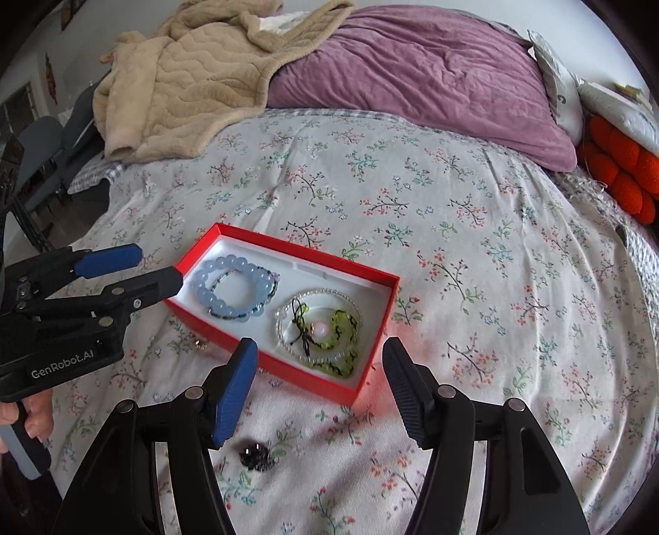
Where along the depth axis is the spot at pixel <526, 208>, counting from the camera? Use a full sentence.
The depth of the spot at pixel <526, 208> is 264mm.
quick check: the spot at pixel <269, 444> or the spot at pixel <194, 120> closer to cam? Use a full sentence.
The spot at pixel <269, 444> and the spot at pixel <194, 120> differ in depth, and the closer of them is the spot at pixel <269, 444>.
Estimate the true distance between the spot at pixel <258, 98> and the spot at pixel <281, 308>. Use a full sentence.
The spot at pixel <258, 98> and the spot at pixel <281, 308> are 568mm apart.
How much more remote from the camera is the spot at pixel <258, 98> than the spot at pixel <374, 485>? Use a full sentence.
In this image, the spot at pixel <258, 98> is behind the spot at pixel <374, 485> by roughly 360mm.
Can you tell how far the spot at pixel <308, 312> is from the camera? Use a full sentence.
Seen from the camera, the spot at pixel <308, 312> lies at a depth of 193mm.
